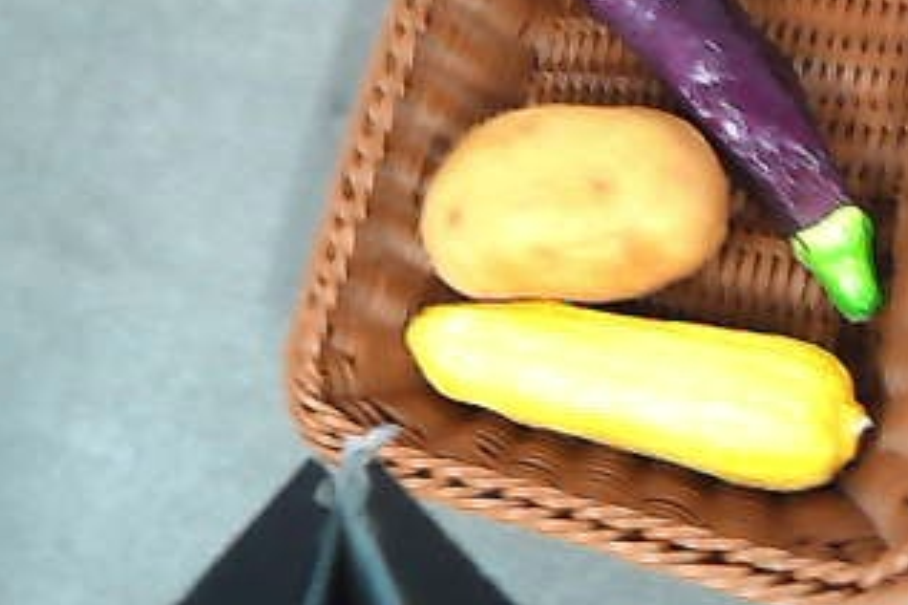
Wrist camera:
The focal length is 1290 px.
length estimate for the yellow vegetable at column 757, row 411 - 133mm.
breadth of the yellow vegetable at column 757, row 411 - 38mm.
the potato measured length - 89mm.
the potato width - 57mm.
